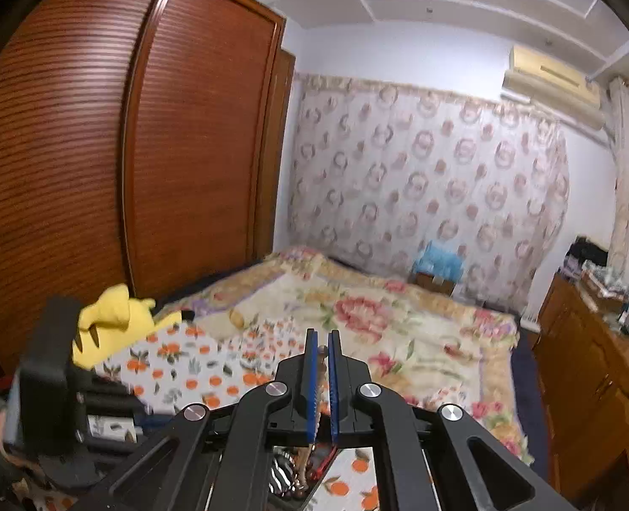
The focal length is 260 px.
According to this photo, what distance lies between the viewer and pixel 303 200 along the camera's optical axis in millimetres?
2319

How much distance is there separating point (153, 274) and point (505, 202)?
7.129ft

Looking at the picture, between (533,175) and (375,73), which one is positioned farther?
(375,73)

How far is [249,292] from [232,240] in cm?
36.2

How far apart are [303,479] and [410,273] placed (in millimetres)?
1954

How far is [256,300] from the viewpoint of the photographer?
1056 mm

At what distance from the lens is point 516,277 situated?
5.048 feet

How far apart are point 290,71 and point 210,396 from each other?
2.435 metres

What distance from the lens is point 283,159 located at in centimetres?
224.6

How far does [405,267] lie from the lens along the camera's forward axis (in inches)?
80.39

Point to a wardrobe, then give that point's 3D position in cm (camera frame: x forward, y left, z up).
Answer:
[134,158], at (69.9, 62.1, 34.6)

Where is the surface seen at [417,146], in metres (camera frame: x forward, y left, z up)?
(1.747, -0.762, 0.836)

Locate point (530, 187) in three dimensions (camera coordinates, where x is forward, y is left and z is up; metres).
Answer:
(1.362, -1.542, 0.529)

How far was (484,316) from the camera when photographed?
112.2 centimetres

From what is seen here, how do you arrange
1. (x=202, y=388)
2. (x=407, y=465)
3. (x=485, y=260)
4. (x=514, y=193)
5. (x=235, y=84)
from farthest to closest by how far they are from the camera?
1. (x=485, y=260)
2. (x=514, y=193)
3. (x=235, y=84)
4. (x=202, y=388)
5. (x=407, y=465)

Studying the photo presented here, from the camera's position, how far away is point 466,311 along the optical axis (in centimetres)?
115.6

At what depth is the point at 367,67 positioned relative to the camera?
174.1 centimetres

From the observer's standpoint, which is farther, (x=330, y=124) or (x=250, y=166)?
(x=330, y=124)
